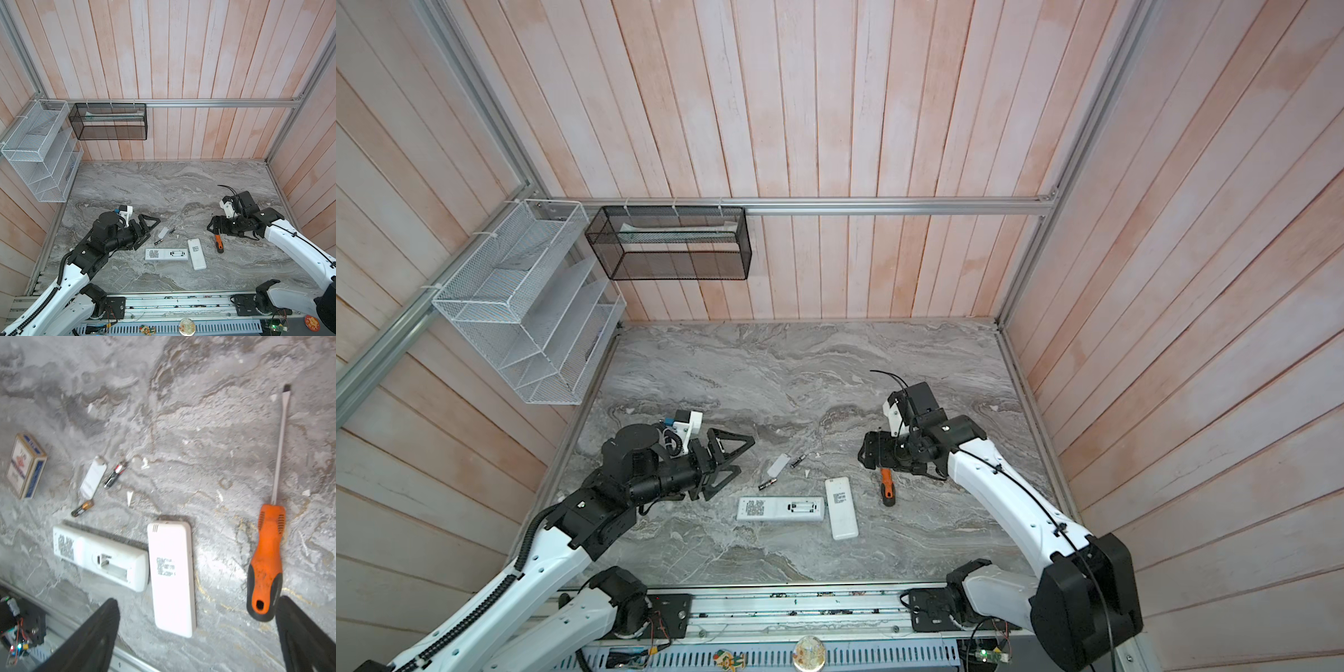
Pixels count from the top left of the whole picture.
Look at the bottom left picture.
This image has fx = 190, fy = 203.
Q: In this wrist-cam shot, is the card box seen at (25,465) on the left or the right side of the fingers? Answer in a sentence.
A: For alignment with the card box seen at (25,465), the direction of travel is left.
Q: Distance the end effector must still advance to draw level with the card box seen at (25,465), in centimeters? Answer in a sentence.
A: Only counting the approach direction, the card box seen at (25,465) is forward of the fingertip plane by 24.2 cm.
